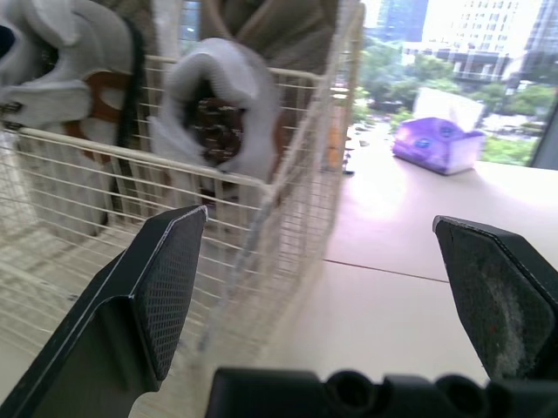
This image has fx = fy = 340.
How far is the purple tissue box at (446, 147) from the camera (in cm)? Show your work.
Physical size ~ 15.7 cm
Edge pixels: (396, 130), (478, 158)
Apparent size = sqrt((478 - 396)**2 + (158 - 130)**2) = 87 px
Depth = focal length * physical size / apparent size = 340 * 15.7 / 87 = 61.4 cm
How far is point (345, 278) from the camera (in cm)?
27.6
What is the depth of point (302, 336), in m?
0.224
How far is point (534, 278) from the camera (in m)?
0.063
